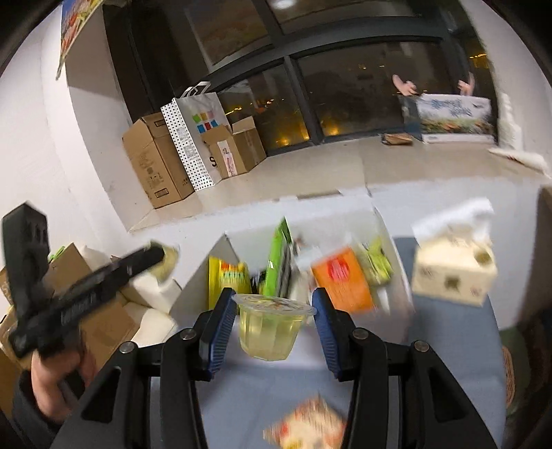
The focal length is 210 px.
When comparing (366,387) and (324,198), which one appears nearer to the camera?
(366,387)

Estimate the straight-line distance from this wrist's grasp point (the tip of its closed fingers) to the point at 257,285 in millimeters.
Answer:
242

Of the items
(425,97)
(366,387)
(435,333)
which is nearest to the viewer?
(366,387)

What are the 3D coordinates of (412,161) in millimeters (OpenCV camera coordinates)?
(323, -178, 387)

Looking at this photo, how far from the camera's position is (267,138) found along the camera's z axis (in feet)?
3.01

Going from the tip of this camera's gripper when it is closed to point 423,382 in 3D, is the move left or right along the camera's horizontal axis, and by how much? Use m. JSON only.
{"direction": "right", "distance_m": 0.050}

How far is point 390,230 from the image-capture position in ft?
1.26

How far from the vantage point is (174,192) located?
2.579ft

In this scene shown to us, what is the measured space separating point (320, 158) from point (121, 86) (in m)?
1.05

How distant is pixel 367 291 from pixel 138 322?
102.5cm

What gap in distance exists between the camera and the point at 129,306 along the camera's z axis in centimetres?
97.7

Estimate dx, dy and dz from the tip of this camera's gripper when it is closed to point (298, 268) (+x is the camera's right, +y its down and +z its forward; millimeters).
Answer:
(38, 6, 171)

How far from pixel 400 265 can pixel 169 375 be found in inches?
8.48

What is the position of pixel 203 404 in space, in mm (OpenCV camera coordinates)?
(-101, 244, 230)

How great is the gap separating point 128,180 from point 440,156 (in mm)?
1130

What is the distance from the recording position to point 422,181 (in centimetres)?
30.3

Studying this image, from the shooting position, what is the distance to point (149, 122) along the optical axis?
63.1 cm

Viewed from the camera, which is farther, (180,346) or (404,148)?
(404,148)

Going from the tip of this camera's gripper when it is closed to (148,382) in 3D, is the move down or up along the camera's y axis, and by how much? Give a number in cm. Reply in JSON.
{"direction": "down", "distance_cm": 2.2}

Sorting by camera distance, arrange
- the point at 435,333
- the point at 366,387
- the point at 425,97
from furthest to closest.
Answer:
the point at 425,97 → the point at 435,333 → the point at 366,387

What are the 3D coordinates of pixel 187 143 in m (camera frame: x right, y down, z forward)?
(-0.326, -0.369, 0.715)

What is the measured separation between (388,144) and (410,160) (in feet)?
0.61

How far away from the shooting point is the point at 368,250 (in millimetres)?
288

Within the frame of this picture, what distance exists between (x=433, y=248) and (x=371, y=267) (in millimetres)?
98

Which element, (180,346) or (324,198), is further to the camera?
(324,198)

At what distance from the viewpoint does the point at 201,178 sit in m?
0.80

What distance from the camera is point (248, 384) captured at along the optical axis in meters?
0.25
